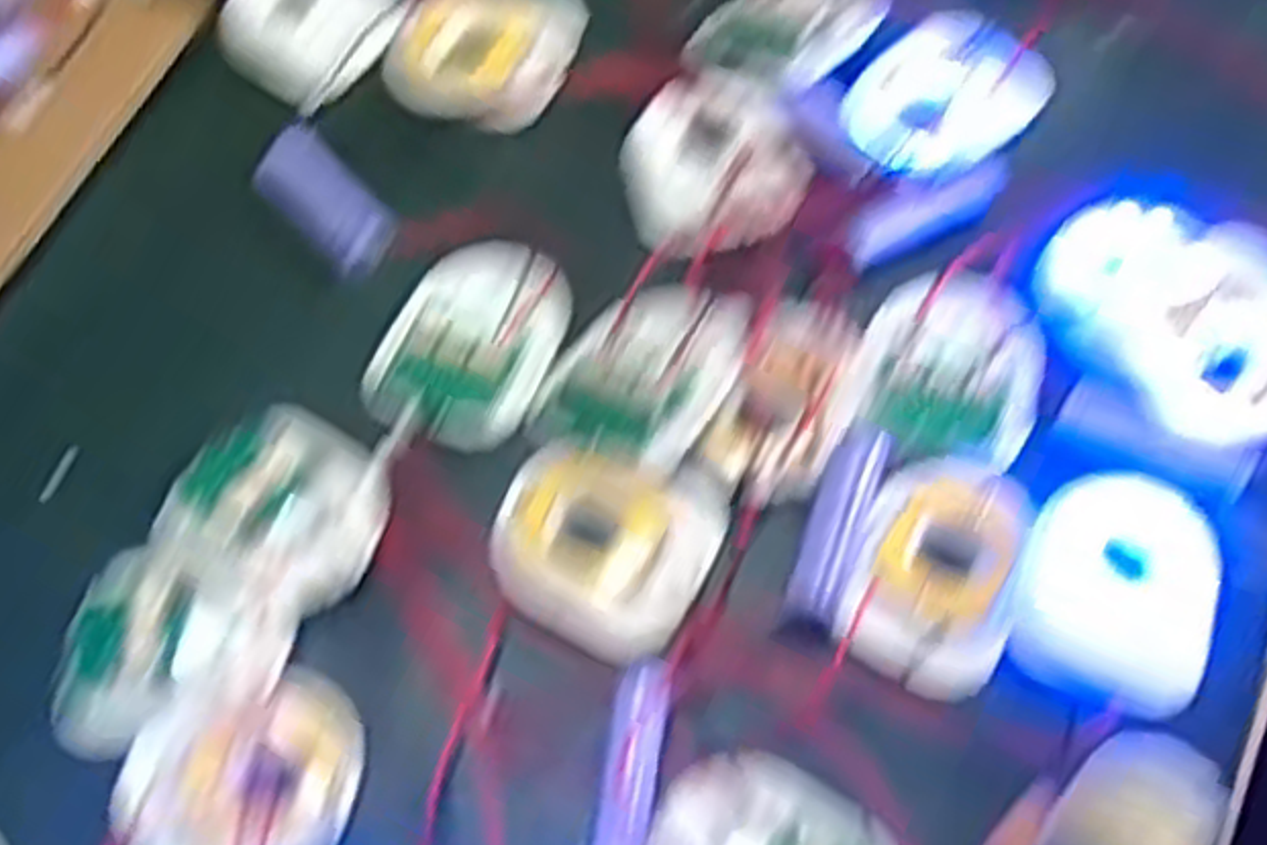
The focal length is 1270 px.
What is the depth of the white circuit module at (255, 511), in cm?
34.7
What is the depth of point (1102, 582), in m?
0.326
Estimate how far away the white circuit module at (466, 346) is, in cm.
37.5
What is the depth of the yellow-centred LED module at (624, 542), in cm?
34.0
